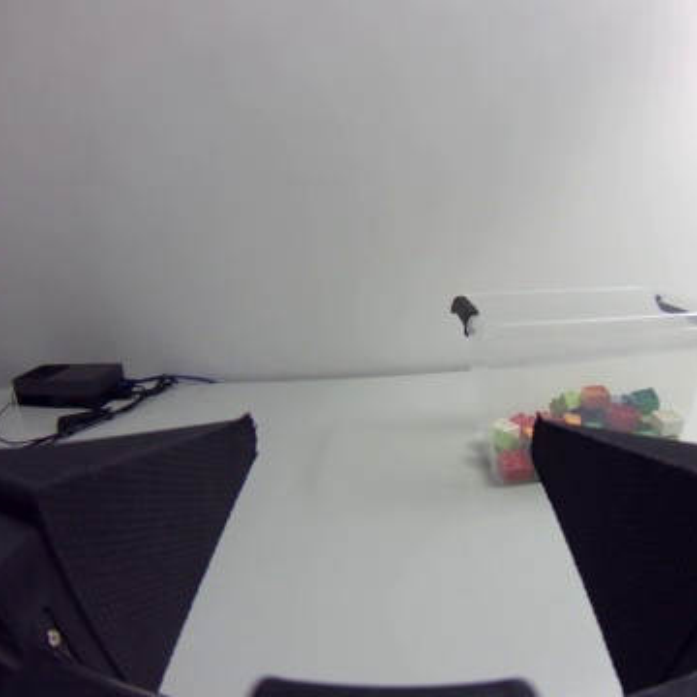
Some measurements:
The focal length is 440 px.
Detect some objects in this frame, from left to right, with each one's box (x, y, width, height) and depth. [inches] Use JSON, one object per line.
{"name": "colored toy block", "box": [492, 418, 29, 33], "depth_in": 16.1}
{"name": "colored toy block", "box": [498, 451, 36, 31], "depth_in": 16.4}
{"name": "colored toy block", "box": [581, 385, 31, 25], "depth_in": 15.6}
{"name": "colored toy block", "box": [606, 405, 35, 27], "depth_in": 15.9}
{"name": "colored toy block", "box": [621, 387, 39, 27], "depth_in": 15.7}
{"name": "colored toy block", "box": [651, 409, 32, 27], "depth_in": 15.9}

